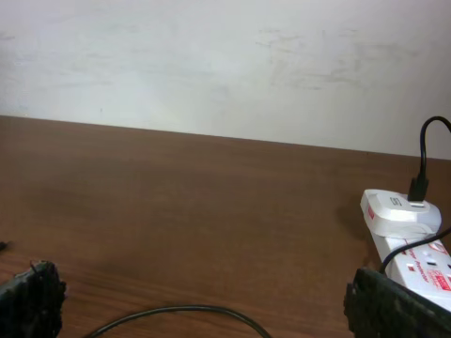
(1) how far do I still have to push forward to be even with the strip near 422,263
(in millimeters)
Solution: 166 mm along the approach axis.
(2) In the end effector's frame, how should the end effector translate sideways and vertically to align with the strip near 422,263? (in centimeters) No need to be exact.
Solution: Go 21 cm right and 14 cm down.
